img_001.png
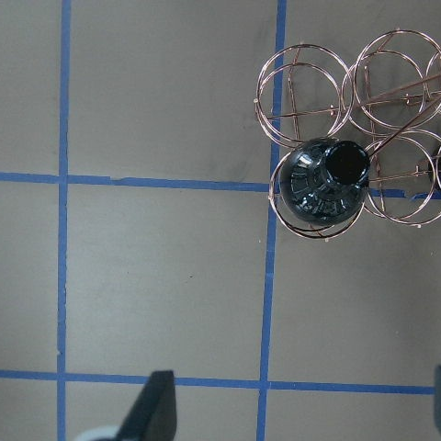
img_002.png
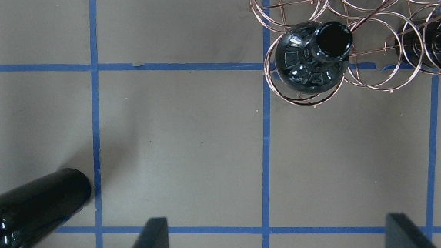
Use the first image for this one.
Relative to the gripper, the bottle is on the right.
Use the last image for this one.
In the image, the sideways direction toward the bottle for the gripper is right.
